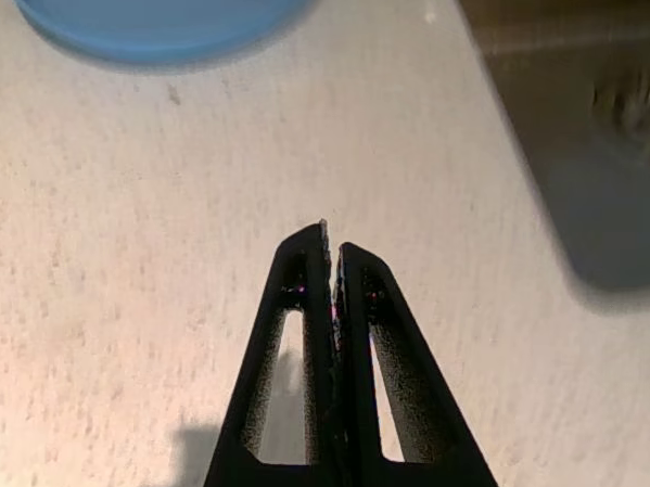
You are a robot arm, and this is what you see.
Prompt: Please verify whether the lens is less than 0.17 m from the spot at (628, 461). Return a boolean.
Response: False

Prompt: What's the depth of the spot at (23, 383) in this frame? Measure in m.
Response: About 0.295 m

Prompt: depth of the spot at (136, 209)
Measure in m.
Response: About 0.346 m

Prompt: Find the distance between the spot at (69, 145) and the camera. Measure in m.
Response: About 0.367 m

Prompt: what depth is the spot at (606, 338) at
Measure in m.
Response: About 0.315 m

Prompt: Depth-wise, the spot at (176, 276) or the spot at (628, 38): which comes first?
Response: The spot at (176, 276)

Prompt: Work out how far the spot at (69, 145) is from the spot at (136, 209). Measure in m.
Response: About 0.058 m

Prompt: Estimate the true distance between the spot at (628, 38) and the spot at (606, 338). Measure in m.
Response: About 0.477 m

